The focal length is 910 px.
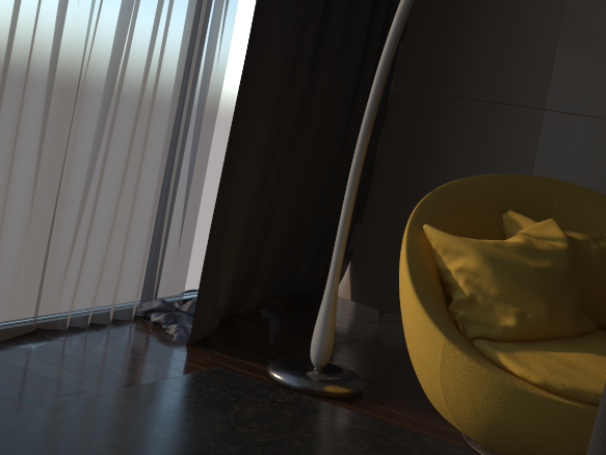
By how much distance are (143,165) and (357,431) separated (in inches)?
140

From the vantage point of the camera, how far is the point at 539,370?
291 cm

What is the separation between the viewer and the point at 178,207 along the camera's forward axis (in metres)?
4.43

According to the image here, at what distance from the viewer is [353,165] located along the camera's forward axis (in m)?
3.67

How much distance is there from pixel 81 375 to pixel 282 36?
1772 mm

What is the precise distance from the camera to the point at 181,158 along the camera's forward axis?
439cm

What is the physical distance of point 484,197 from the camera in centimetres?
368

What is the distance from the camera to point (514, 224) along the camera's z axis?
11.8 feet

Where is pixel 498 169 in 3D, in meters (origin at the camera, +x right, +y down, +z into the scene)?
(1.15, -0.34, 5.32)

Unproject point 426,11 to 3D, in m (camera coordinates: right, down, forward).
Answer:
(0.78, -1.36, 5.66)

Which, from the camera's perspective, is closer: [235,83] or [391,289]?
[235,83]

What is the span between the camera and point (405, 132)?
5725mm

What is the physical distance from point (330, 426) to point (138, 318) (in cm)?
376

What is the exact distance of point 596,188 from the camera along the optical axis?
16.4 ft

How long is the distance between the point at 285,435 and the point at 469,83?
16.4 ft

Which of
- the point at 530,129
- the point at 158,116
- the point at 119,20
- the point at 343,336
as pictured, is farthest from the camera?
the point at 530,129

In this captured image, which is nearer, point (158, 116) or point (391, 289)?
point (158, 116)

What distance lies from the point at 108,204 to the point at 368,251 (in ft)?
7.64

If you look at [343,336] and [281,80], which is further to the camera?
[343,336]

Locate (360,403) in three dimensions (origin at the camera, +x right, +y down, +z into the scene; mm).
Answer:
(223, 681, 3605)

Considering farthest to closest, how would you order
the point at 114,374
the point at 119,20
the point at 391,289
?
the point at 391,289 > the point at 119,20 > the point at 114,374

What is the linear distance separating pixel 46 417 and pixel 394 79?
17.5 ft

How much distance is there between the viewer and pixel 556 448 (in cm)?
286
